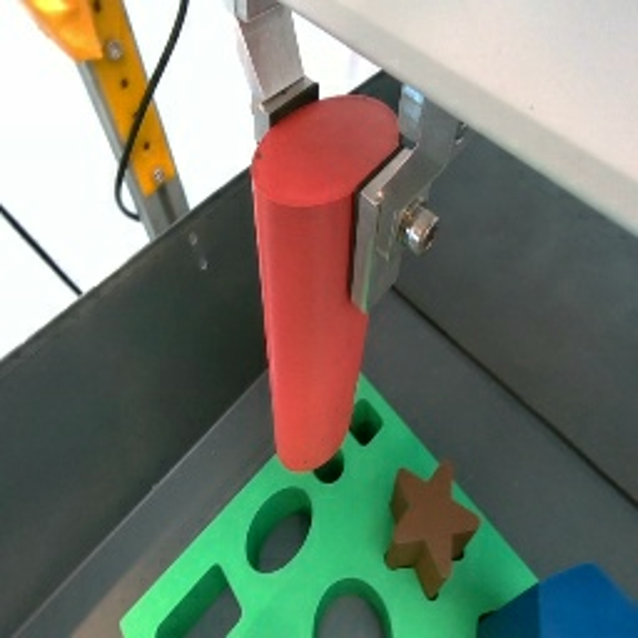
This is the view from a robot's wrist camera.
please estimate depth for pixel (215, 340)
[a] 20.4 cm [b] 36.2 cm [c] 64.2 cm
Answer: b
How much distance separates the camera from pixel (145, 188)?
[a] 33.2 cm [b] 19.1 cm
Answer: a
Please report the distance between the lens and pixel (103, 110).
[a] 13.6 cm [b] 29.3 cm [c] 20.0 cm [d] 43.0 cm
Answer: b
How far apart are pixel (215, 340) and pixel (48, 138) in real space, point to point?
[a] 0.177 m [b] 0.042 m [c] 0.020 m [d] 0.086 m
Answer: a
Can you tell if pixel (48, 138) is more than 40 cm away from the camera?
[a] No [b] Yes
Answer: a
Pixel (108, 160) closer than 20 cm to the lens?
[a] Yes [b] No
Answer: b
